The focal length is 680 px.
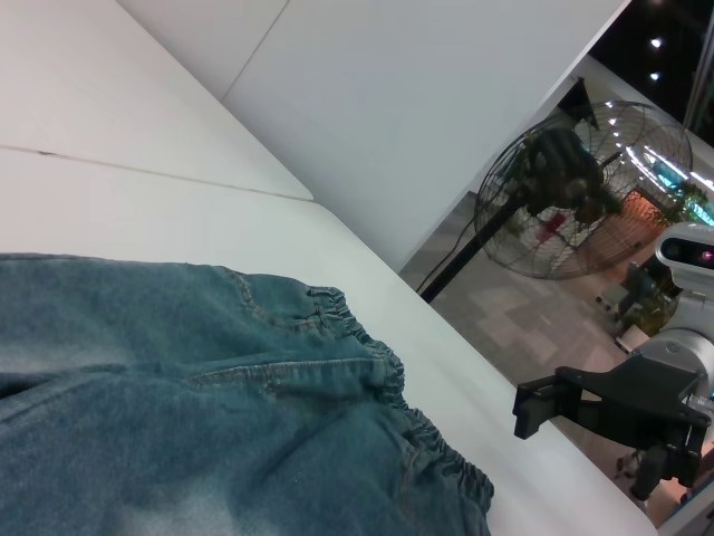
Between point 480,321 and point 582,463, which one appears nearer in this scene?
point 582,463

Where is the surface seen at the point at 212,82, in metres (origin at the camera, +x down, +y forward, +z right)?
(-0.285, 1.028, -0.206)

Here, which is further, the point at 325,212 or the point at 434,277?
the point at 434,277

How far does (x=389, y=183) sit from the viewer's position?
934 mm

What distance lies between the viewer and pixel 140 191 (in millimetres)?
576

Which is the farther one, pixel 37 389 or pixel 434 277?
pixel 434 277

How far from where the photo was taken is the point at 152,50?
0.996 metres

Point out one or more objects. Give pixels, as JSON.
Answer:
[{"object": "floor fan", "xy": [581, 190]}]

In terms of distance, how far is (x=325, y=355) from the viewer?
0.479 meters

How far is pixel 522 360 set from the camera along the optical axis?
3.398 m

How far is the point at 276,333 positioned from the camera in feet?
1.585

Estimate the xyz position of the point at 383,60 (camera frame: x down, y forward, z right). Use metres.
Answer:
(-0.284, 0.921, 0.045)

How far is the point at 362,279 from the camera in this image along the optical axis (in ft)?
2.582

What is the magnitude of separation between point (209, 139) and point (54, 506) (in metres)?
0.621

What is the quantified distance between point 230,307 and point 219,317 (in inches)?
0.82

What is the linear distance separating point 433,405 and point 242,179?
0.347 metres

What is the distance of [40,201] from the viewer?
18.13 inches

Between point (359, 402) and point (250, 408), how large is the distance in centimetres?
10.8
